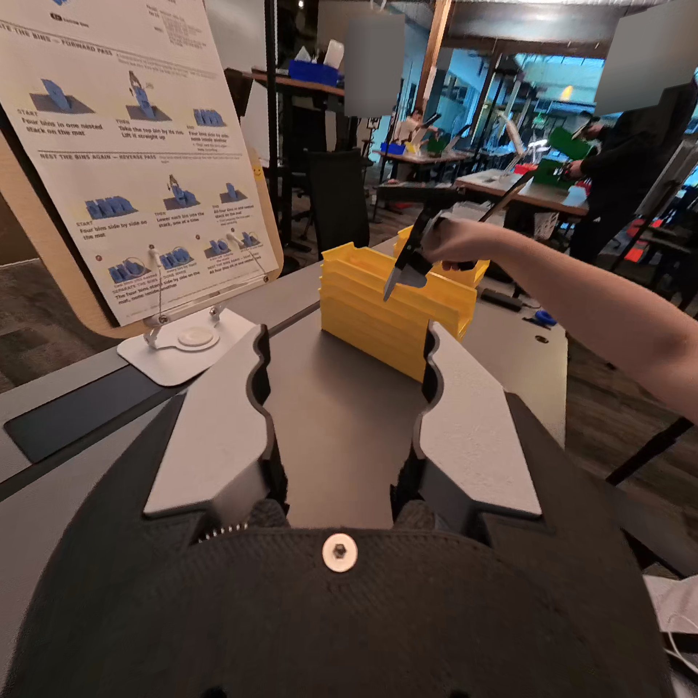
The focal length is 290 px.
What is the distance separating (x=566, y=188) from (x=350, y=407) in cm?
248.6

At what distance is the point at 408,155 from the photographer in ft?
13.557

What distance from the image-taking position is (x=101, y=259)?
34.7 centimetres

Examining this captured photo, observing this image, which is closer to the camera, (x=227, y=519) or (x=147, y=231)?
(x=227, y=519)

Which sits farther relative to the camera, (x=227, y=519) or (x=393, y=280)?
(x=393, y=280)

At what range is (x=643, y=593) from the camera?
48 millimetres

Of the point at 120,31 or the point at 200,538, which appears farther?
the point at 120,31

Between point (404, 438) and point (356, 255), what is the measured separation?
1.290ft

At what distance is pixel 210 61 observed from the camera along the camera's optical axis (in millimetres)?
423

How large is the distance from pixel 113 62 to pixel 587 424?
2117 millimetres

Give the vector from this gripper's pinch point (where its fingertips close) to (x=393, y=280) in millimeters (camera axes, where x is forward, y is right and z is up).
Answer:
(330, 75, 98)

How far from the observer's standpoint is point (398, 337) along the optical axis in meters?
0.555

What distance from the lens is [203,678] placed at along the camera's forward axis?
38 mm

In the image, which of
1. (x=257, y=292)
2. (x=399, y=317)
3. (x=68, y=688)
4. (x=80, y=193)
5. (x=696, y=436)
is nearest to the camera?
(x=68, y=688)

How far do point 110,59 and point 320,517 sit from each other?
0.588 meters

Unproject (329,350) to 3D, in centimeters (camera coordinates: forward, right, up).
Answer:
(62.1, -4.0, -0.4)

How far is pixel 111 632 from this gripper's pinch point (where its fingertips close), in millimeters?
128

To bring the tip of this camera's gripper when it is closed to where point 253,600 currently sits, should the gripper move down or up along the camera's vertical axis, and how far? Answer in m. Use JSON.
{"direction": "down", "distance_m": 0.053}

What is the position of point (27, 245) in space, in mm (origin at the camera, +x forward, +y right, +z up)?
(1975, -2166, 695)

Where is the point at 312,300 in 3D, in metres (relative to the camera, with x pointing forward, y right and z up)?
(0.771, -0.095, 0.128)

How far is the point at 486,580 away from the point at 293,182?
3.376 m

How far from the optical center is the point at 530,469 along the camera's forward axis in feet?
0.221

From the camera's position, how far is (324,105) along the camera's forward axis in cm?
215.7

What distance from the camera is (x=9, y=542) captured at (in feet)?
0.991

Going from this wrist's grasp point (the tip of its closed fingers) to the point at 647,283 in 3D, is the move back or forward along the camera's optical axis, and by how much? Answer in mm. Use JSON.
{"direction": "forward", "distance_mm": 1603}

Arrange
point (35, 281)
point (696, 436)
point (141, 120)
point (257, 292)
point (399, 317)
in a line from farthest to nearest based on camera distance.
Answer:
point (35, 281)
point (696, 436)
point (257, 292)
point (399, 317)
point (141, 120)

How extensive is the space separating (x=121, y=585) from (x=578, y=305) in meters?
0.465
